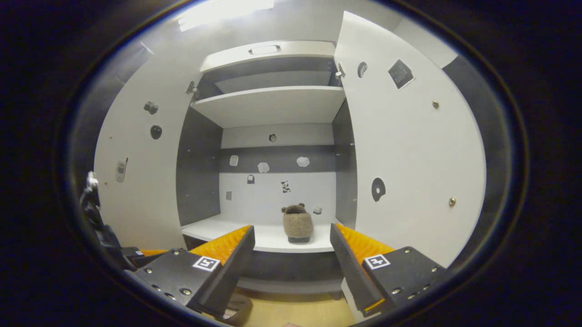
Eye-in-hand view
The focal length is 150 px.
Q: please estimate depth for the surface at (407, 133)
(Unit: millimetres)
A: The camera sees the surface at (407, 133) at a depth of 127 mm.
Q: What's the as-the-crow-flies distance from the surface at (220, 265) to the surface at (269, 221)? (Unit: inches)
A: The surface at (269, 221) lies at a distance from the surface at (220, 265) of about 20.0 in.
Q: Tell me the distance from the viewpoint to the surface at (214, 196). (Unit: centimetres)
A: The surface at (214, 196) is at a depth of 54.5 cm.
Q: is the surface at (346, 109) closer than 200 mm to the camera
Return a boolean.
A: False
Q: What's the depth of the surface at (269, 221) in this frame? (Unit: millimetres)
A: The surface at (269, 221) is at a depth of 539 mm.
